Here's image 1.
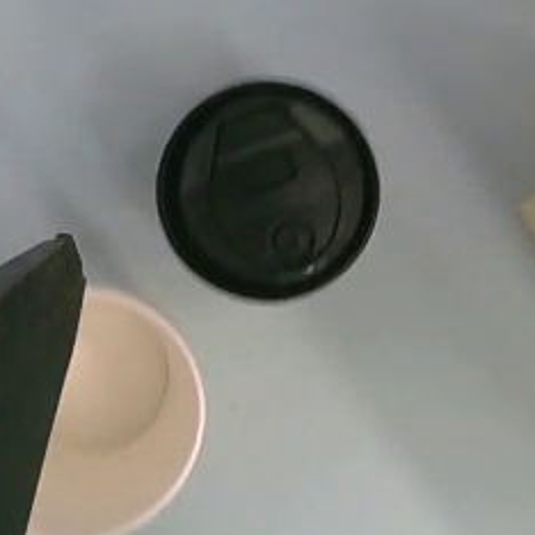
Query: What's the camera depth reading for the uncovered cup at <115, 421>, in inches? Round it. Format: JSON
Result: {"result_in": 15}
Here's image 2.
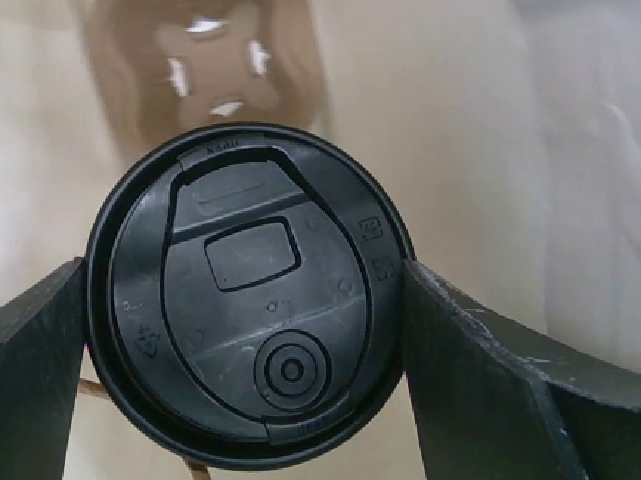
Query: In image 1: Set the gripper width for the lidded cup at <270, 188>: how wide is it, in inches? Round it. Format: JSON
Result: {"result_in": 3}
